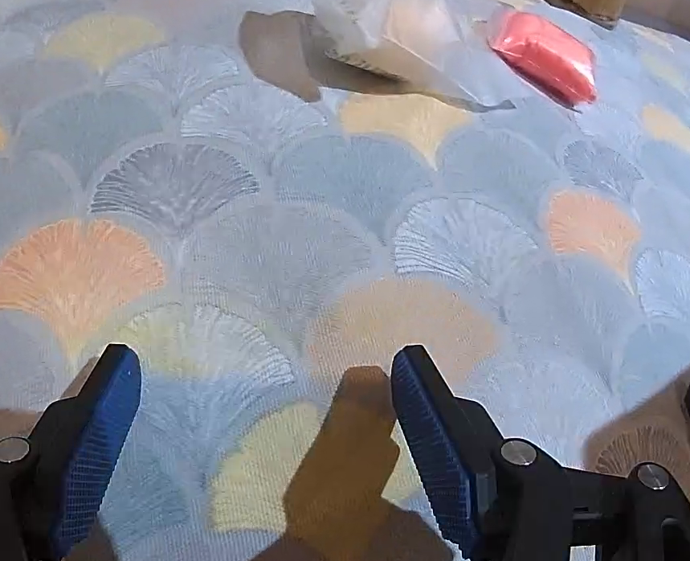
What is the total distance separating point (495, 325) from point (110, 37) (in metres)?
0.202

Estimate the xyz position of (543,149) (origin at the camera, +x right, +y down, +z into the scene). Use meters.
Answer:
(0.090, -0.055, 0.204)

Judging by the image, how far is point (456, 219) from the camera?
169 mm

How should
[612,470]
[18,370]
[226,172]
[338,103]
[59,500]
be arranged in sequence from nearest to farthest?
1. [59,500]
2. [18,370]
3. [612,470]
4. [226,172]
5. [338,103]

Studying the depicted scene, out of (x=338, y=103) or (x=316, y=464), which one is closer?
(x=316, y=464)

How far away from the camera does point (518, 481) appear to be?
7.6 cm

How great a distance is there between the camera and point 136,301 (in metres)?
0.128

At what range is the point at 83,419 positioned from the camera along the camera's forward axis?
0.264 feet

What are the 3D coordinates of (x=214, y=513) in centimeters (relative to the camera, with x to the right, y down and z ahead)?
(-2.8, 5.6, 10.4)

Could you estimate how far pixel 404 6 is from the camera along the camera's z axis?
17.2 centimetres

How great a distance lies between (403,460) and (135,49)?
19.4cm

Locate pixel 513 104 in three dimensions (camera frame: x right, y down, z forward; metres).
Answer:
(0.083, -0.080, 0.216)

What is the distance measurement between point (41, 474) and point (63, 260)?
8.1cm

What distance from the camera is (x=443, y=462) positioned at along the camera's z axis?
0.289 ft

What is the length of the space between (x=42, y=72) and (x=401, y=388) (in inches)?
7.42

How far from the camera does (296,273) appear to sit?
144 millimetres

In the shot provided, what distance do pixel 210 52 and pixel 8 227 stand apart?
117 millimetres

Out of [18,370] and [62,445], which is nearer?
[62,445]

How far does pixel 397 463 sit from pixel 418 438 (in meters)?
0.022

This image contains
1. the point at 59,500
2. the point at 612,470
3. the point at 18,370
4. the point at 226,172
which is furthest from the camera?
the point at 226,172

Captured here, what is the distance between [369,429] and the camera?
0.124 metres

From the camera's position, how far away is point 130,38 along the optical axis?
19.2cm

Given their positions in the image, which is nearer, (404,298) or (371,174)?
(404,298)
